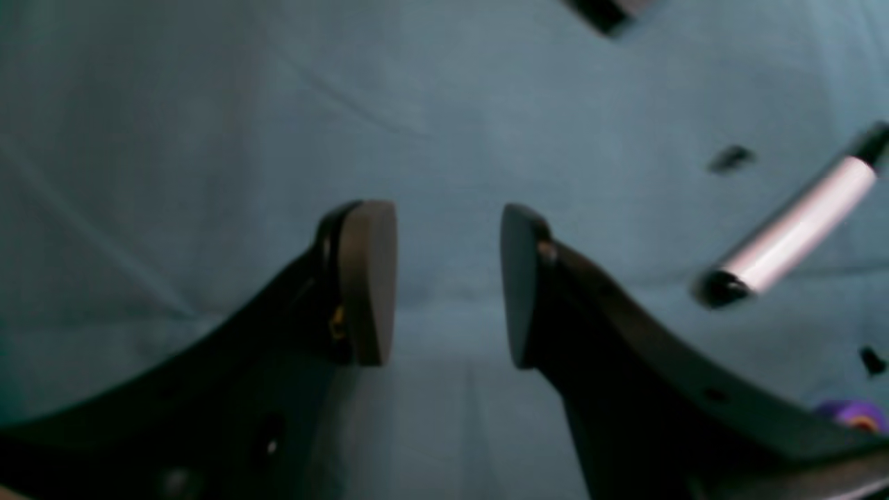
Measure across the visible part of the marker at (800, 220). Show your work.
Actual size: about 2.7 cm
Endpoints: (786, 203), (820, 242)
Size in pixels = sqrt((820 - 786)^2 + (242 - 203)^2) = 52 px
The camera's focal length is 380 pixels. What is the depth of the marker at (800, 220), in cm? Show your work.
Depth = focal length * actual size / size in pixels = 380 * 2.7 / 52 = 19.7 cm
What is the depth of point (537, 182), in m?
0.20
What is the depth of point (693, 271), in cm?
19.3
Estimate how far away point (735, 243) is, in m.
0.20
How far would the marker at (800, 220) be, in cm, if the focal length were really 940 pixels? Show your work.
Depth = focal length * actual size / size in pixels = 940 * 2.7 / 52 = 48.8 cm
